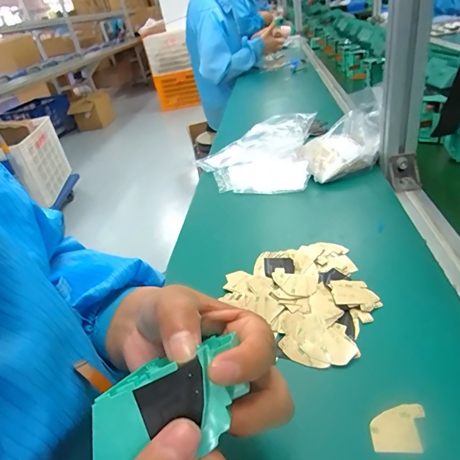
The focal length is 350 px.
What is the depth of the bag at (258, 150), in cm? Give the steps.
Endpoints: (197, 162), (308, 162)
Physical size ≈ 20.5 cm
Apparent size = 308 − 197 = 111 px
Depth = focal length × physical size ÷ apparent size = 350 × 20.5 ÷ 111 = 64.6 cm
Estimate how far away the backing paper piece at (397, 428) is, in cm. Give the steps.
Endpoints: (369, 429), (417, 429)
Physical size ≈ 3.3 cm
Apparent size = 417 − 369 = 48 px
Depth = focal length × physical size ÷ apparent size = 350 × 3.3 ÷ 48 = 24.1 cm
